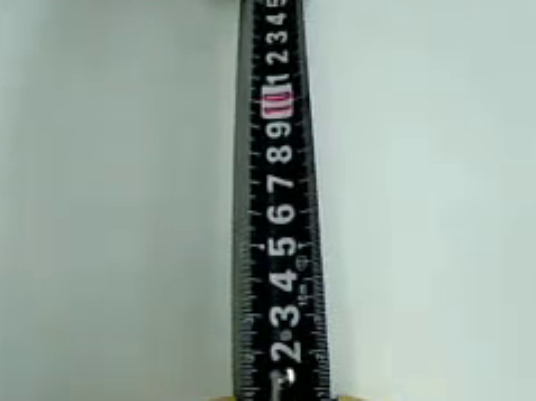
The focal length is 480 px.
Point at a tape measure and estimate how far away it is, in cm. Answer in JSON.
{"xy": [281, 341], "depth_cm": 12.1}
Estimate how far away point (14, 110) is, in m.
0.170
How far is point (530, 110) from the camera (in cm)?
17.1
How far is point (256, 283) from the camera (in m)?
0.128
